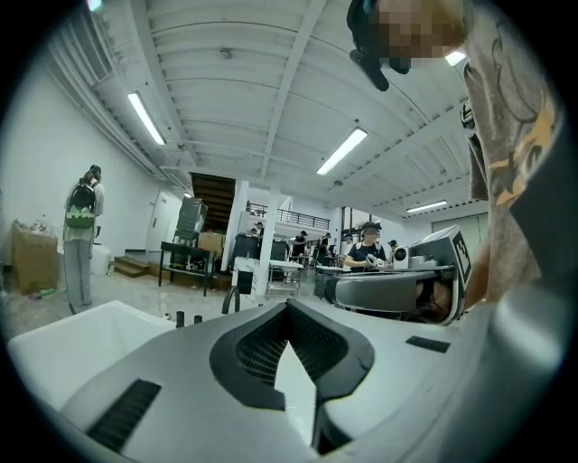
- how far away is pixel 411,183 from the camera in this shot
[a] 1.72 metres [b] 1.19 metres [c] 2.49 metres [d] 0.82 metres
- [c] 2.49 metres
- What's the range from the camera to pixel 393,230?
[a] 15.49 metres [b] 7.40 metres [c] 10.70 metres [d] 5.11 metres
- [d] 5.11 metres
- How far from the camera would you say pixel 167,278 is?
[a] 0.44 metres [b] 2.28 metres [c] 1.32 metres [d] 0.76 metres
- [b] 2.28 metres
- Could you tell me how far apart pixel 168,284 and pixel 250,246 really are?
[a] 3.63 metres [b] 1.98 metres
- [b] 1.98 metres
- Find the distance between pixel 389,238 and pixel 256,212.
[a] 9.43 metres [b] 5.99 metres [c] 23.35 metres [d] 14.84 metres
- [b] 5.99 metres
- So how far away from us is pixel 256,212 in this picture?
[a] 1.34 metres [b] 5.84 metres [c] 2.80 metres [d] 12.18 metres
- [b] 5.84 metres
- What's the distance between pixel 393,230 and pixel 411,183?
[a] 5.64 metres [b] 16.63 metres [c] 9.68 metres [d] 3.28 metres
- [d] 3.28 metres
